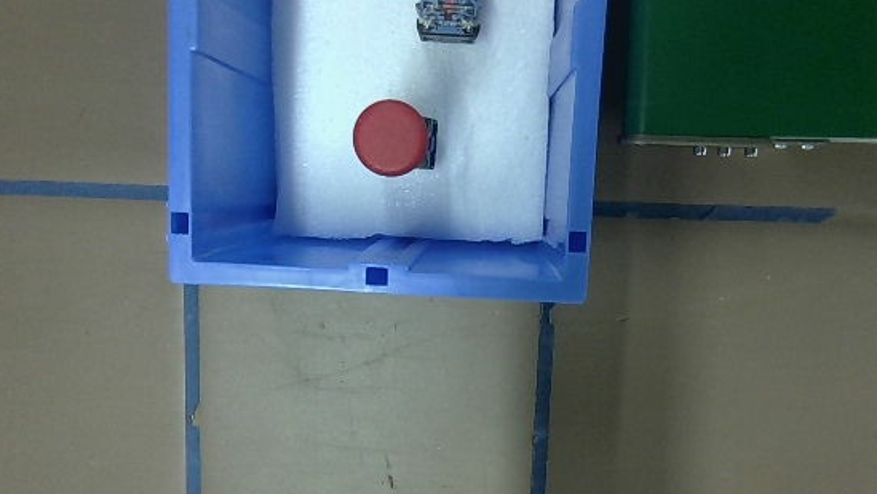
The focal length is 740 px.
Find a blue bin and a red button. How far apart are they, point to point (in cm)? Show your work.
Blue bin: at (214, 91), depth ~ 37.0 cm
Red button: at (392, 138), depth ~ 37.2 cm
Gap in the image plane ~ 9.1 cm
Depth gap = 37.2 - 37.0 = 0.2 cm
Straight-line distance = sqrt(gap in the image plane**2 + depth gap**2) = sqrt(9.1**2 + 0.2**2) = 9.1 cm
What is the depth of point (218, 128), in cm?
37.5
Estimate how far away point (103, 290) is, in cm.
49.9
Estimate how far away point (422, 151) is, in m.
0.375
